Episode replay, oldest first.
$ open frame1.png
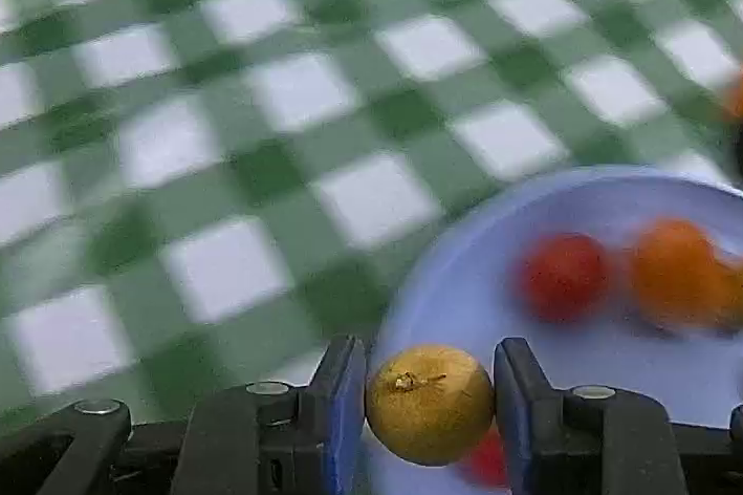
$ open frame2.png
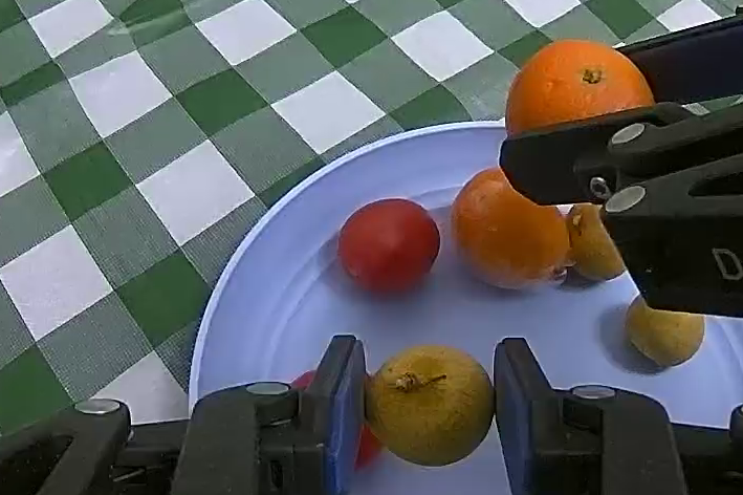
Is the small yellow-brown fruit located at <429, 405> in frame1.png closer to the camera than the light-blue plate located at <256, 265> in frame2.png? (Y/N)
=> Y.
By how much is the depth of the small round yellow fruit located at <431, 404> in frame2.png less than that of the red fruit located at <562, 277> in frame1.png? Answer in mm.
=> 122 mm.
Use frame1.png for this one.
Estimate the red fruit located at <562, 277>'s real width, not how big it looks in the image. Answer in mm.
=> 35 mm.
